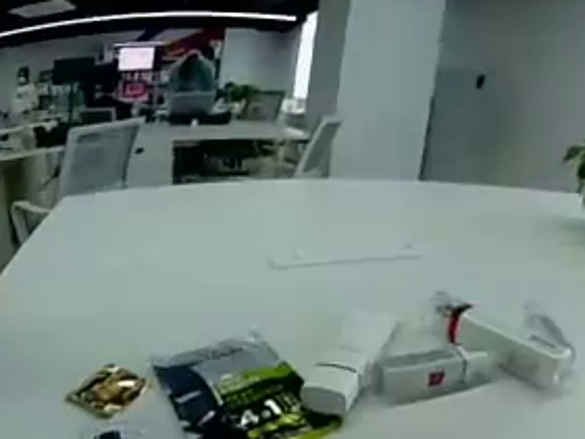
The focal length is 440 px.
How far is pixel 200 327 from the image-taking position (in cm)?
46.6

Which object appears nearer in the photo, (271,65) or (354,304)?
(354,304)

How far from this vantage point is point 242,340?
17.39 inches

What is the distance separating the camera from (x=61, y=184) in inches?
62.97

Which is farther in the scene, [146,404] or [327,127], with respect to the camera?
[327,127]

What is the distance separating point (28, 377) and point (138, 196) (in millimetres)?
722

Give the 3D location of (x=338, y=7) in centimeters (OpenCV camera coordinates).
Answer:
(24.7, -160.7, 304.3)

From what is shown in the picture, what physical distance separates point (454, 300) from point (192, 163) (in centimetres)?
363.7

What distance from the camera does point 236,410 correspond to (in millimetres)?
333

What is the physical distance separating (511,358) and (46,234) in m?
0.84

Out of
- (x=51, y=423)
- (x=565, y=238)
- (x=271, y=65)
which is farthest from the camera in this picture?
(x=271, y=65)

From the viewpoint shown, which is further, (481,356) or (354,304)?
(354,304)

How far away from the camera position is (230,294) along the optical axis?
0.54m

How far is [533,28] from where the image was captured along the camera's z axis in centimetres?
285.3

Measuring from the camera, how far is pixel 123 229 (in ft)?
2.62

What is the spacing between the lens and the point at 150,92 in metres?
5.17

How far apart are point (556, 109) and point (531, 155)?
416 millimetres

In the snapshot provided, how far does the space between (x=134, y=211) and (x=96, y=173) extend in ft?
3.40

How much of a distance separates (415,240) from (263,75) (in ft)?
20.46

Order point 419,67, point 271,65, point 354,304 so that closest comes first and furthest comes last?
point 354,304, point 419,67, point 271,65

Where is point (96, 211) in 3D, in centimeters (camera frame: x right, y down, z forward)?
(-44.8, -3.8, 93.6)

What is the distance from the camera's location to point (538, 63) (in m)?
2.84

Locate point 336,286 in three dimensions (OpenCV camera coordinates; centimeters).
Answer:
(5.7, 8.7, 57.2)
